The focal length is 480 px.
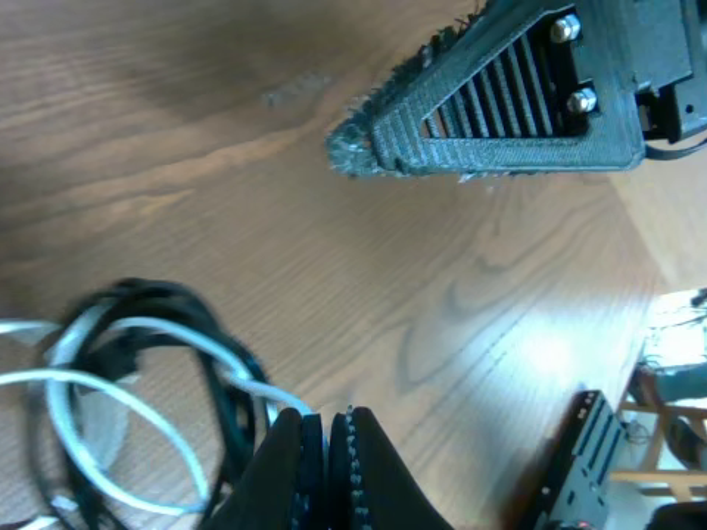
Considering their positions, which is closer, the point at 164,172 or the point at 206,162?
the point at 164,172

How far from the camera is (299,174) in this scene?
388mm

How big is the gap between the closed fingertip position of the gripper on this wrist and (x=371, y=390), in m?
0.290

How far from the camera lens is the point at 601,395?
21.59 inches

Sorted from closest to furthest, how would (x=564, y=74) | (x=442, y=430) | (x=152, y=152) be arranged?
(x=564, y=74), (x=152, y=152), (x=442, y=430)

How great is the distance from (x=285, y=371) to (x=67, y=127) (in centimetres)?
21.1

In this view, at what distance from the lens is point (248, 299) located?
330 mm

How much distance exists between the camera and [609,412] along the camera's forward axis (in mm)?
549

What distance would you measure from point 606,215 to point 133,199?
677mm

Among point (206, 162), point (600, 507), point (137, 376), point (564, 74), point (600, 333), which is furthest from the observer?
point (600, 333)

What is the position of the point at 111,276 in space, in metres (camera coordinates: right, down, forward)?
(-0.145, 0.007, 0.278)

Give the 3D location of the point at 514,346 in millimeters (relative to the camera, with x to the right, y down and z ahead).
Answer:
(167, 85, 507)

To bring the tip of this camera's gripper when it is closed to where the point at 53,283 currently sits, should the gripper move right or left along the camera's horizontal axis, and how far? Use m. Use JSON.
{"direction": "left", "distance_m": 0.161}

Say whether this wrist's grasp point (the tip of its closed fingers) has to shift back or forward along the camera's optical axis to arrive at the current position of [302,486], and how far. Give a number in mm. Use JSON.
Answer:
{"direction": "back", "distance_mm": 23}

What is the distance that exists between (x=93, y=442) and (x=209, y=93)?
0.824 feet

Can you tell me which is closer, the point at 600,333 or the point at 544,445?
the point at 544,445

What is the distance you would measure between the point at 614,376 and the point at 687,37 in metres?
0.567

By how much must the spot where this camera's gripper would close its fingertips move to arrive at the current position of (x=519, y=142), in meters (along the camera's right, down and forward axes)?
(0.054, -0.070, 0.047)

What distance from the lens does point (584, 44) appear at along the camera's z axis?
13.6 cm

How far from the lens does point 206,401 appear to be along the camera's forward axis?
11.57 inches

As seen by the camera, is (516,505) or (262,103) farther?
(516,505)

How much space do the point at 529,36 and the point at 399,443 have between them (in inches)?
12.49

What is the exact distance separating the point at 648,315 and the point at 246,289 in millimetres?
653

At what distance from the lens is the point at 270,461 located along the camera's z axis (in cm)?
7.0

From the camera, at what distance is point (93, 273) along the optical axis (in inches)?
10.70

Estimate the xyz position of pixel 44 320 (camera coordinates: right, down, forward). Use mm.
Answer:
(-168, 30, 250)

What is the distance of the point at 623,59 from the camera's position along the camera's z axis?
0.444ft
